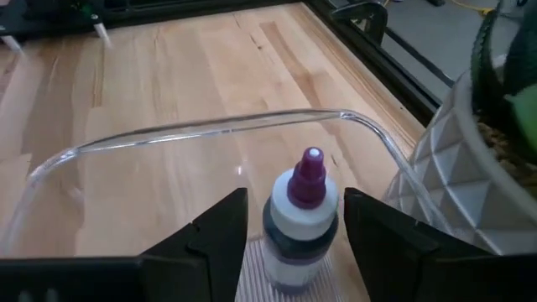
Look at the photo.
For a straight-on approach to the upright purple-tipped bottle at pixel (300, 222), what lateral and vertical repositioning does the gripper need first?
=> Right: 0 mm, then down: 6 mm
